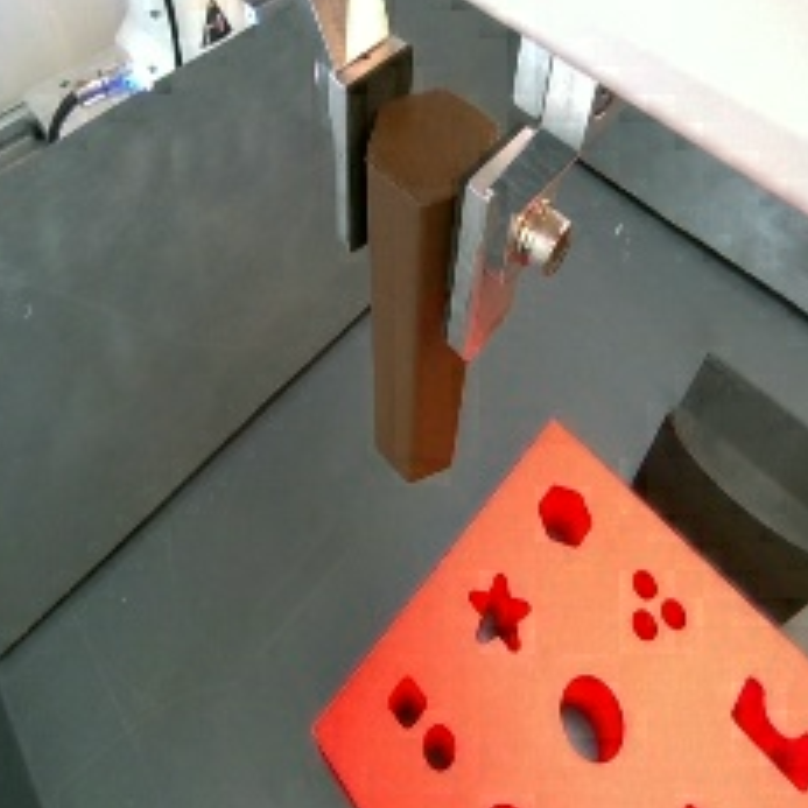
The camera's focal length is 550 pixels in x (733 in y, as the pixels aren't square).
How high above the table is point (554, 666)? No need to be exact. 49 mm
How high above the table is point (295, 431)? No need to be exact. 0 mm
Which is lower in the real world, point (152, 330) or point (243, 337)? Point (243, 337)
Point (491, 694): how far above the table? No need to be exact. 48 mm
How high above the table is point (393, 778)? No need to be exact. 49 mm
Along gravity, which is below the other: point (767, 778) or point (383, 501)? Point (383, 501)
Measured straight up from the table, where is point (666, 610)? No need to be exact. 40 mm
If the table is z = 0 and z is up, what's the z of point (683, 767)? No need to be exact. 48 mm
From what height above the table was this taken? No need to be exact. 384 mm
